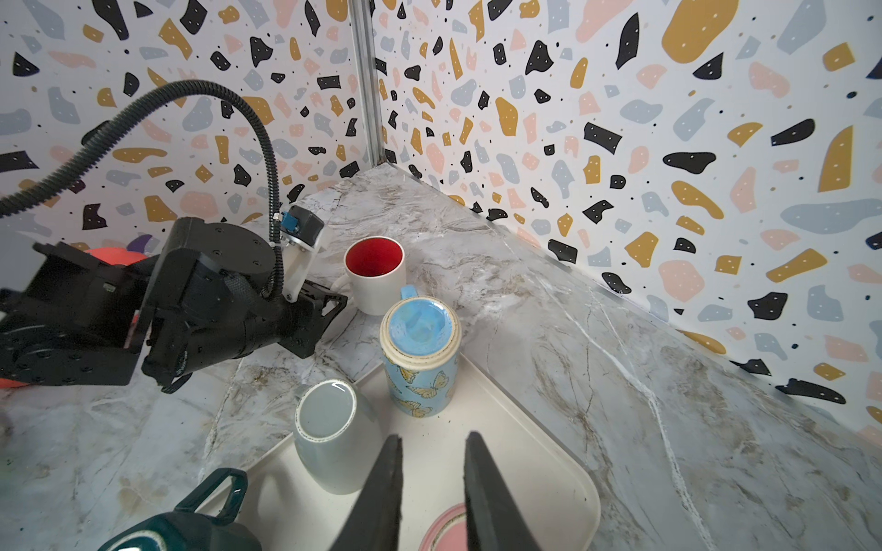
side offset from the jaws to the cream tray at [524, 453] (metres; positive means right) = +0.097
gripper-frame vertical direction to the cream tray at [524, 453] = down
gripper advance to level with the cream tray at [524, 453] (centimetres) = 16.1
